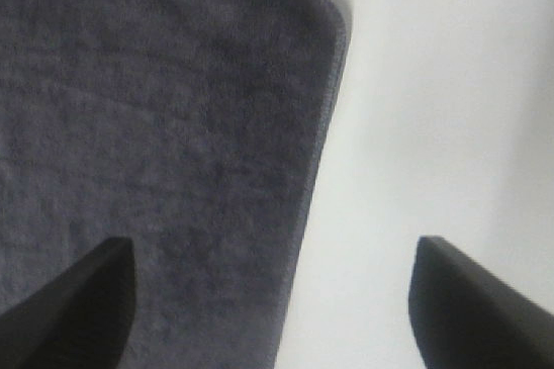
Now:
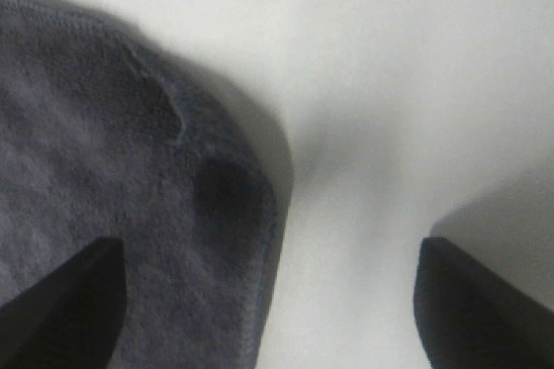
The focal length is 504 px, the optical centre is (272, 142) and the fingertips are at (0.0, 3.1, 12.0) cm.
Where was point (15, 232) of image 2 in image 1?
[162, 89]
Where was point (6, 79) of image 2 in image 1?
out of view
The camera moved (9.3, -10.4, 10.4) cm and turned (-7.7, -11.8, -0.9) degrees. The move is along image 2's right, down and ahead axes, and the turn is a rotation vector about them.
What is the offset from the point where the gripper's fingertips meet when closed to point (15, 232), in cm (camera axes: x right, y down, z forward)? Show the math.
Match in image 1: (162, 89)
Lens distortion: small
Without the rotation = (162, 89) rotated by (7.7, 11.8, 0.9) degrees = (268, 20)
Parallax in x = 268 − 15 = 253 px
Pixels from centre = 268 − 272 = -4 px
Depth = (focal length × move right − pixels from centre × move ahead) / parallax = (504 × 9.3 − (-4) × 10.4) / 253 = (4687.2 − (-41.6)) / 253 = 4728.8 / 253 = 18.7 cm
Right of the camera = (x − centre x) × depth / focal length = (15 − 272) × 18.7 / 504 = -9.5 cm
Down from the camera = (y − centre y) × depth / focal length = (232 − 142) × 18.7 / 504 = 3.3 cm
From the fingertips = (right, down, depth) − fingertips = (-9.5, 3.3, 18.7) − (0.0, 3.1, 12.0) = (-9.5, 0.2, 6.7) cm
Would the fingertips close on that exact spot? no
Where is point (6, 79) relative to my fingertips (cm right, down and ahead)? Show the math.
Match in image 1: out of view, so can't triangulate
Depth ≈ 17.3 cm
Right of the camera = (x − centre x) × depth / focal length = (6 − 272) × 17.3 / 504 = -9.1 cm
Down from the camera = (y − centre y) × depth / focal length = (79 − 142) × 17.3 / 504 = -2.2 cm
From the fingertips = (right, down, depth) − fingertips = (-9.1, -2.2, 17.3) − (0.0, 3.1, 12.0) = (-9.1, -5.3, 5.3) cm
Would the fingertips close on that exact spot? no
